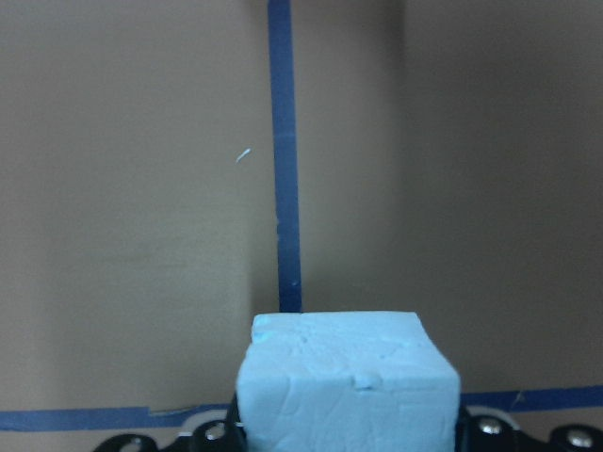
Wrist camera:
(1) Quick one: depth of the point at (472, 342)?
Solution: In this image, the depth of the point at (472, 342) is roughly 19.5cm.
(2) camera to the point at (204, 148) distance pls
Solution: The estimated depth of the point at (204, 148) from the camera is 18.8cm.
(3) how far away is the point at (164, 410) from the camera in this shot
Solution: The estimated depth of the point at (164, 410) from the camera is 19.5cm.
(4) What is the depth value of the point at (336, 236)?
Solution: The picture puts the point at (336, 236) at a depth of 19.1cm.
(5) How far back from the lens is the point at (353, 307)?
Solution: Measured from the camera, the point at (353, 307) is 19.3cm away.
